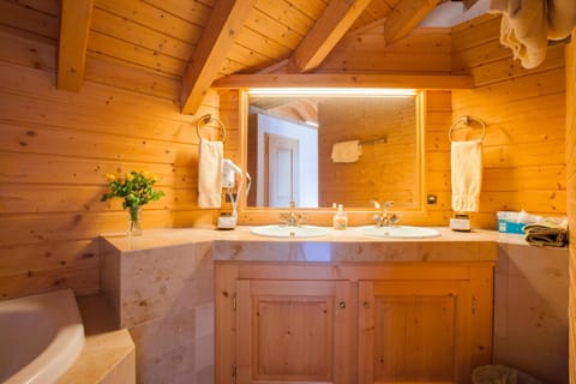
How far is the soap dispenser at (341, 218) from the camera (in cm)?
177.7
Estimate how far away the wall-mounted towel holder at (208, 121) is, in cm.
189.6
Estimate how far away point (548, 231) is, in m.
1.314
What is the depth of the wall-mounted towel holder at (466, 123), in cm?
186.4
